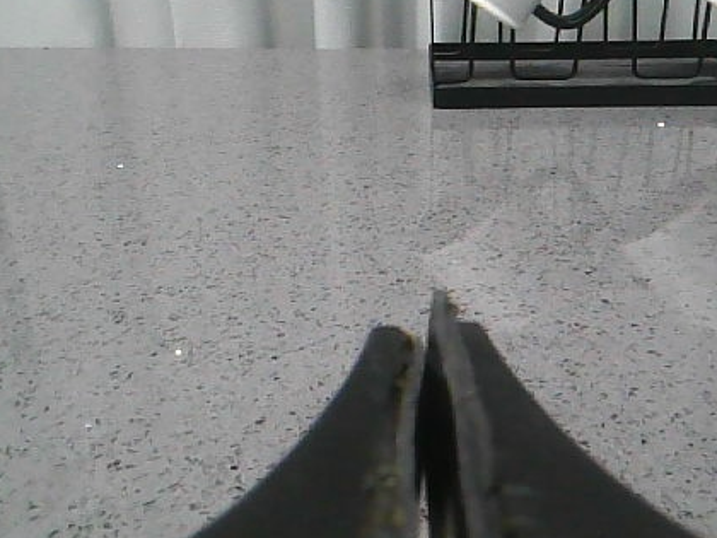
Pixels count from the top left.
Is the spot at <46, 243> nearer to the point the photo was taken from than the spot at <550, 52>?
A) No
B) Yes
B)
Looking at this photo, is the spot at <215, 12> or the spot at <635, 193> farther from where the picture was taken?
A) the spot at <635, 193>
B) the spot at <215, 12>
B)
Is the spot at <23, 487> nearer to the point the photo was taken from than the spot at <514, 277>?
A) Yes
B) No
A)
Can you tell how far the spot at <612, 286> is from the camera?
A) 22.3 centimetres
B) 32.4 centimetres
B)
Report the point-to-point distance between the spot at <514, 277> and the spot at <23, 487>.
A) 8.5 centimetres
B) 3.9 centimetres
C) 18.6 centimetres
C)
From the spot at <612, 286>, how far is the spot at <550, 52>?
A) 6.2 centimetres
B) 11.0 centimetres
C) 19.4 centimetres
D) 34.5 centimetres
D)
